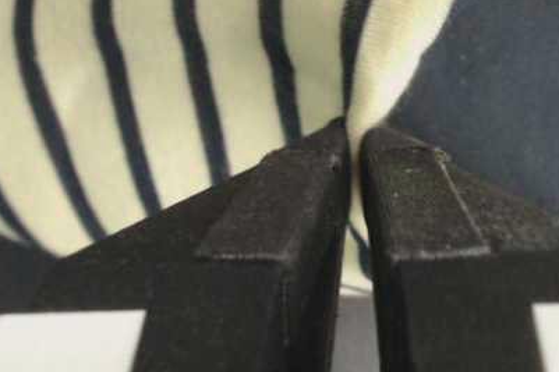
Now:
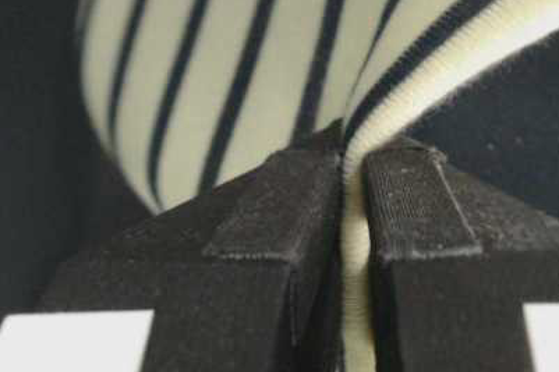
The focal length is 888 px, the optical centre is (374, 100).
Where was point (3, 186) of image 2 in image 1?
out of view
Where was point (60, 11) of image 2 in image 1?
out of view
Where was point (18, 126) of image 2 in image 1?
out of view
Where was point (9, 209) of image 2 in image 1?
out of view
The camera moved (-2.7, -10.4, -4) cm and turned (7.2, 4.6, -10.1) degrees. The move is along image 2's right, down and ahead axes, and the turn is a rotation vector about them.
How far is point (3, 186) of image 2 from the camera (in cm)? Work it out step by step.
In image 1: out of view, so can't triangulate
Estimated depth ≈ 27.1 cm
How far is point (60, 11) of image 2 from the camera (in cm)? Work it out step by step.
In image 1: out of view, so can't triangulate
Estimated depth ≈ 26.7 cm
